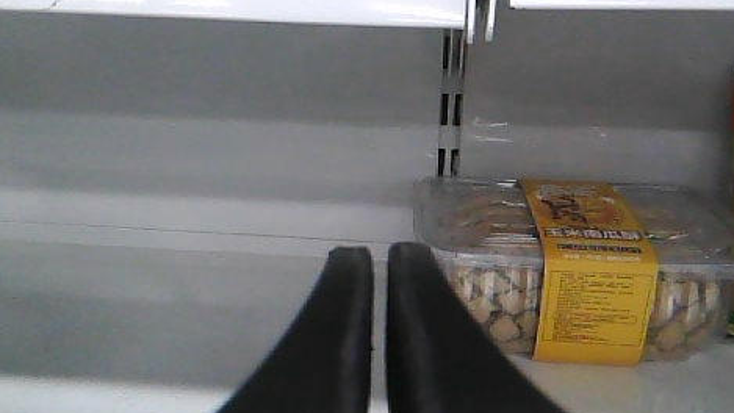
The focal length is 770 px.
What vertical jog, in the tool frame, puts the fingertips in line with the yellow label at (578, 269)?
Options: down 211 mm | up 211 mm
down 211 mm
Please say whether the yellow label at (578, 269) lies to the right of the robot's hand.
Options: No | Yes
Yes
